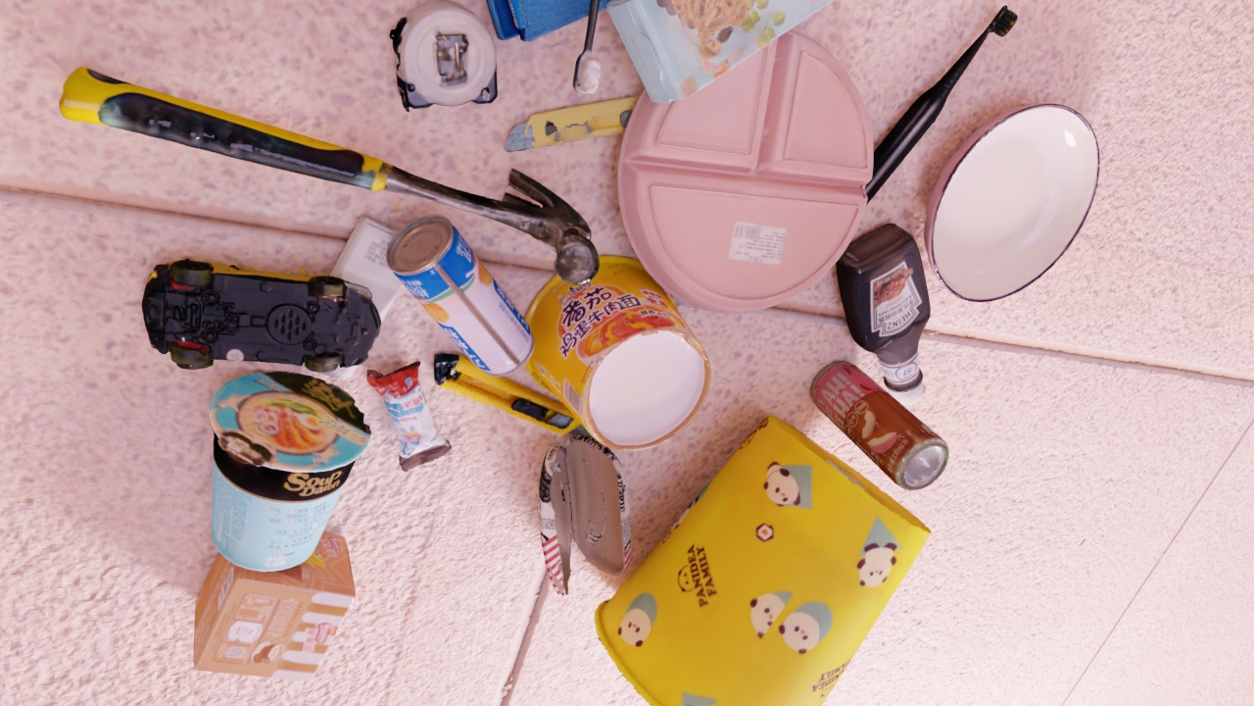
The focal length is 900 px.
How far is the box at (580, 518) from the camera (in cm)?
81.4
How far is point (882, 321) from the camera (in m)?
0.842
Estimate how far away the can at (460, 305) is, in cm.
66.3
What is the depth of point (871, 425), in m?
0.816
